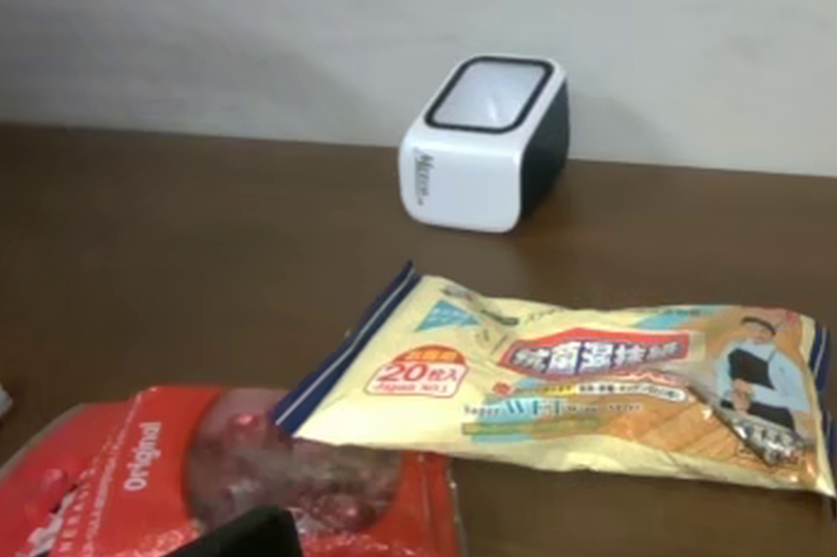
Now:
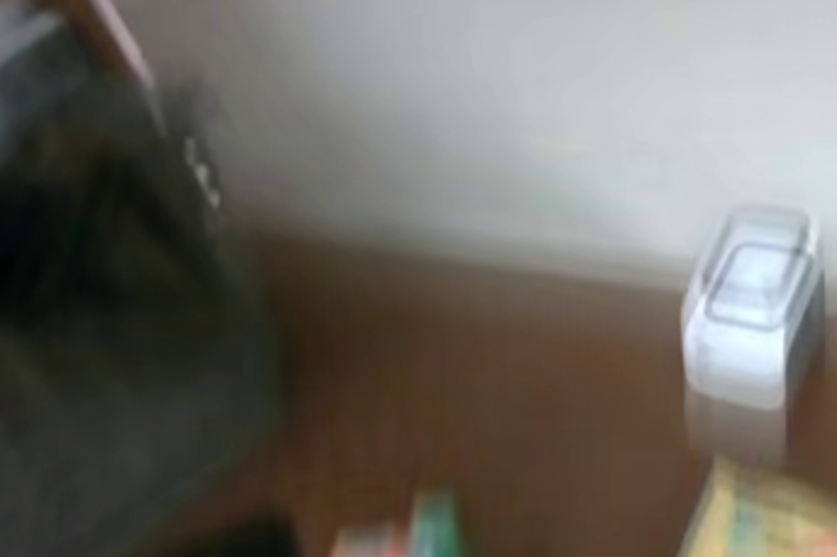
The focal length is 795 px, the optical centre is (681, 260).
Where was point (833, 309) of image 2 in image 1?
[578, 154]
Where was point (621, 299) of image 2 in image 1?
[335, 158]
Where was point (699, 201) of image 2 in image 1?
[427, 29]
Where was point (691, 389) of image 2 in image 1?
[409, 217]
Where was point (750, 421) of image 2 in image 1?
[478, 247]
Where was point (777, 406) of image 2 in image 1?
[510, 227]
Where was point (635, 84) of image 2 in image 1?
out of view
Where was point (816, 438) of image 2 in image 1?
[555, 255]
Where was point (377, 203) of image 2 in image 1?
[12, 60]
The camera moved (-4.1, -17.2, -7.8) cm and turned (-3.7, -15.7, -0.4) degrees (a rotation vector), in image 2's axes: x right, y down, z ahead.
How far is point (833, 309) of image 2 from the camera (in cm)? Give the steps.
Same point in image 1: (578, 154)
Lens distortion: small
Corrected for the turn = (578, 154) rotated by (3.7, 15.7, 0.4) degrees = (798, 101)
Shift in y = 101 - 309 = -208 px
Pixels from centre = 101 - 260 = -159 px
Depth = (focal length * move down - pixels from centre * move ahead) / shift = (795 * (-17.2) - (-159) * (-7.8)) / (-208) = (-13674 - 1240.2) / (-208) = -14914.2 / (-208) = 71.7 cm
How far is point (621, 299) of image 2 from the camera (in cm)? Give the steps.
Same point in image 1: (335, 158)
Lens distortion: small
Corrected for the turn = (335, 158) rotated by (3.7, 15.7, 0.4) degrees = (571, 113)
Shift in y = 113 - 299 = -186 px
Pixels from centre = 113 - 260 = -147 px
Depth = (focal length * move down - pixels from centre * move ahead) / shift = (795 * (-17.2) - (-147) * (-7.8)) / (-186) = (-13674 - 1146.6) / (-186) = -14820.6 / (-186) = 79.7 cm
